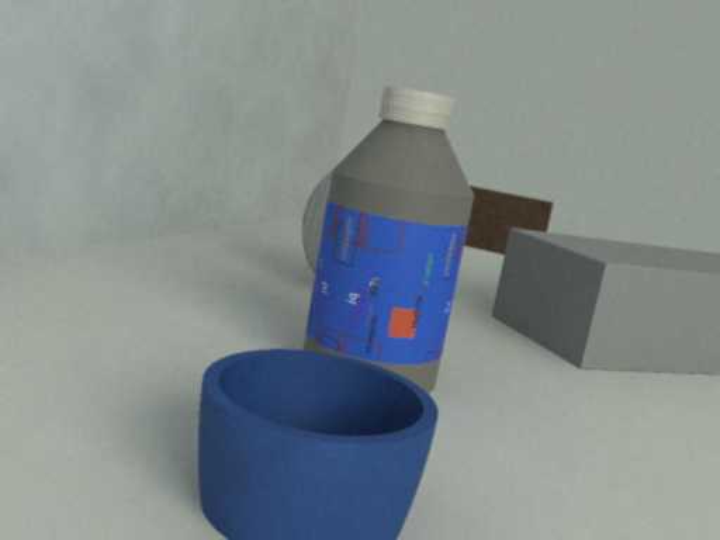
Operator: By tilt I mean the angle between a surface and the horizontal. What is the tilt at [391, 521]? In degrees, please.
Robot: 81 deg
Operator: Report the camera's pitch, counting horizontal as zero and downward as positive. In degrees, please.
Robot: 12 deg
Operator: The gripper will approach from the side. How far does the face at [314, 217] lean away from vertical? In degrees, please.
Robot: 1 deg
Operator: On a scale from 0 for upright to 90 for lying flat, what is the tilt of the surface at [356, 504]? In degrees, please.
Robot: 6 deg
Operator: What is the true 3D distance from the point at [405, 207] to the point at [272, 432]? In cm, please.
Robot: 13.5 cm
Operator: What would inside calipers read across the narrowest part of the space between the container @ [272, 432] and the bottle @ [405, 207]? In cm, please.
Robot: 6.1 cm
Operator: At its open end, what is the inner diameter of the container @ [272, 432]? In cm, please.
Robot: 5.7 cm
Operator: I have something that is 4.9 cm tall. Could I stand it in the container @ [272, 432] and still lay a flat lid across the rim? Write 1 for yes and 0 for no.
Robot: 0
